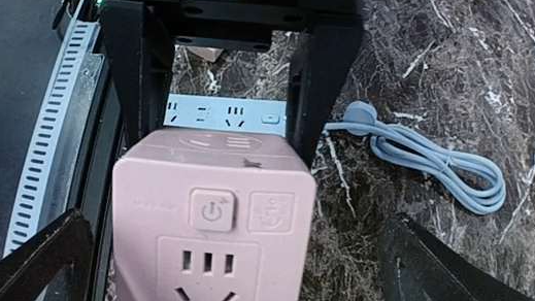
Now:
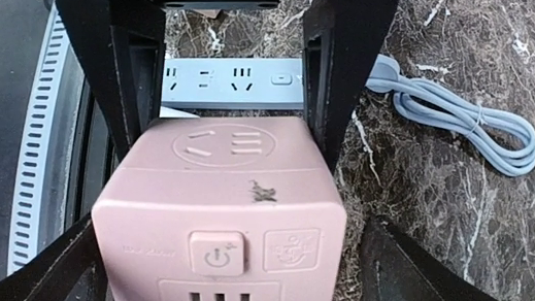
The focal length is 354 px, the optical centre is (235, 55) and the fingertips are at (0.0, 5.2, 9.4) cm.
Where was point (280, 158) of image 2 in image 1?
[265, 150]
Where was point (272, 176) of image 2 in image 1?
[258, 157]
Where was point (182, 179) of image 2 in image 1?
[187, 153]
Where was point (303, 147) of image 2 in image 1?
[283, 147]
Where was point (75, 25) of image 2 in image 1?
[112, 34]
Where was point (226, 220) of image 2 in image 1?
[222, 179]
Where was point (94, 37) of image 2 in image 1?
[126, 46]
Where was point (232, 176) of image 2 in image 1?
[226, 155]
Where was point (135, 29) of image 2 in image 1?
[156, 48]
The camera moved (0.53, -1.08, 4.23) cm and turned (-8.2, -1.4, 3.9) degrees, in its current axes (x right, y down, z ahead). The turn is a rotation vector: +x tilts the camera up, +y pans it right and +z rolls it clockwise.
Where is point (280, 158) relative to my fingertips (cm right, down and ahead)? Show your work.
In image 1: (265, 150)
Lens distortion: small
Corrected for the turn = (265, 150) rotated by (8.2, 1.4, -3.9) degrees = (277, 95)
Parallax in y = 95 − 158 = -63 px
Pixels from centre = 95 − 55 = 40 px
Depth = (focal length × move down − pixels from centre × move ahead) ÷ parallax = (354 × (-1.08) − 40 × 4.23) ÷ (-63) = (-382.32 − 169.2) ÷ (-63) = -551.52 ÷ (-63) = 8.8 cm
Right of the camera = (x − centre x) × depth ÷ focal length = (280 − 235) × 8.8 ÷ 354 = 1.1 cm
Down from the camera = (y − centre y) × depth ÷ focal length = (158 − 55) × 8.8 ÷ 354 = 2.6 cm
From the fingertips = (right, down, depth) − fingertips = (1.1, 2.6, 8.8) − (0.0, 5.2, 9.4) = (1.1, -2.6, -0.6) cm
Between the fingers? no
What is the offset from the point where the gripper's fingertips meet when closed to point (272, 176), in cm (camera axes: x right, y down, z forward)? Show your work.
In image 1: (258, 157)
Lens distortion: small
Corrected for the turn = (258, 157) rotated by (8.2, 1.4, -3.9) degrees = (271, 102)
Parallax in y = 102 − 176 = -74 px
Pixels from centre = 102 − 55 = 47 px
Depth = (focal length × move down − pixels from centre × move ahead) ÷ parallax = (354 × (-1.08) − 47 × 4.23) ÷ (-74) = (-382.32 − 198.81) ÷ (-74) = -581.13 ÷ (-74) = 7.9 cm
Right of the camera = (x − centre x) × depth ÷ focal length = (272 − 235) × 7.9 ÷ 354 = 0.8 cm
Down from the camera = (y − centre y) × depth ÷ focal length = (176 − 55) × 7.9 ÷ 354 = 2.7 cm
From the fingertips = (right, down, depth) − fingertips = (0.8, 2.7, 7.9) − (0.0, 5.2, 9.4) = (0.8, -2.5, -1.5) cm
Between the fingers? no
